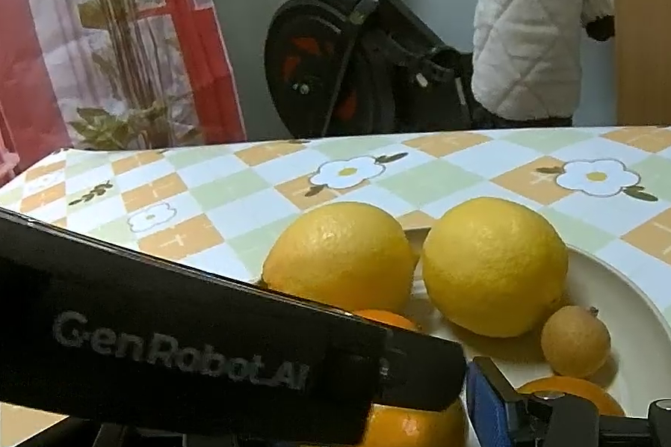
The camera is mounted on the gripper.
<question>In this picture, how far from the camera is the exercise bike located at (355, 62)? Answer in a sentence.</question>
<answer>It's 47.6 inches away.</answer>
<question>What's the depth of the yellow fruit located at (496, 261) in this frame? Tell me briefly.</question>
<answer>About 7.9 inches.</answer>
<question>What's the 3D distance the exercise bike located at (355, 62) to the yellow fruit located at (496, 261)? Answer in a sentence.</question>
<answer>That's roughly 43.1 inches.</answer>
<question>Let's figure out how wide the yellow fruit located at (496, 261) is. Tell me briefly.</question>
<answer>Somewhere near 2.3 inches.</answer>
